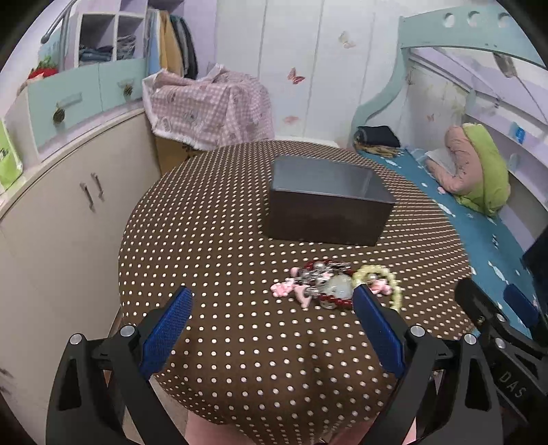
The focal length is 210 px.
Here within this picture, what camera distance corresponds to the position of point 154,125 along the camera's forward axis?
0.809 metres

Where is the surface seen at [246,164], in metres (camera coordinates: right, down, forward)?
(-0.056, -0.129, 0.405)

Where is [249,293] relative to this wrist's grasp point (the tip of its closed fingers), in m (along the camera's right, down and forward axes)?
(-0.025, 0.026, 0.066)

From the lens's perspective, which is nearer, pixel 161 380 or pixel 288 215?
pixel 161 380

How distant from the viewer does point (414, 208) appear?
0.338 meters

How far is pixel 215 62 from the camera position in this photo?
1.119 m

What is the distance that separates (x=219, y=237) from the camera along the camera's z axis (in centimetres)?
25.0

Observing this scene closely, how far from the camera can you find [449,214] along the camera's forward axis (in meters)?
0.885

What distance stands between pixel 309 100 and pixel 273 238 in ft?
5.092

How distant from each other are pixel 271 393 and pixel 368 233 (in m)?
0.204

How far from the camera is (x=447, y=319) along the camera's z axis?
169mm

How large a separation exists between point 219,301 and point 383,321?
151 millimetres

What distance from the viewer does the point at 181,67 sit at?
3.070ft

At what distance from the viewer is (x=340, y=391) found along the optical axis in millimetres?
127

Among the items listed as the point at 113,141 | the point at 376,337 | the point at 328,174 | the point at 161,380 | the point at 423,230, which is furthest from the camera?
the point at 113,141

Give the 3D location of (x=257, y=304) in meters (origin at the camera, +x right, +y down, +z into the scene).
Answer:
(-0.017, 0.069, 0.188)

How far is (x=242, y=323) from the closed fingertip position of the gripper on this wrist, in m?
0.069

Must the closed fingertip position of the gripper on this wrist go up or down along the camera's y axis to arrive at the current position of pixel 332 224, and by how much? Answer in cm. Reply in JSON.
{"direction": "up", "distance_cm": 4.1}

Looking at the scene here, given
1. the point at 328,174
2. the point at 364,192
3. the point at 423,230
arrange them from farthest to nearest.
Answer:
the point at 423,230, the point at 328,174, the point at 364,192

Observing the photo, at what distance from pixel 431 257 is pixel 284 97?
156.7cm

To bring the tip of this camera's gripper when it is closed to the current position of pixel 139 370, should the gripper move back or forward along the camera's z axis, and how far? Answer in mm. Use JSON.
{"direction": "back", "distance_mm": 84}

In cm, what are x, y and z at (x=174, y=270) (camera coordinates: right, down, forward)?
(-10.8, 4.3, 20.7)

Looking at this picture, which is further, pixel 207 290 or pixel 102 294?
pixel 102 294

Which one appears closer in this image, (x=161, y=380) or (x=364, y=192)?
(x=161, y=380)

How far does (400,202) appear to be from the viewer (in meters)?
0.349

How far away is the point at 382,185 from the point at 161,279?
0.285m

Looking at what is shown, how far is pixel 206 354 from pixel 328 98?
1728mm
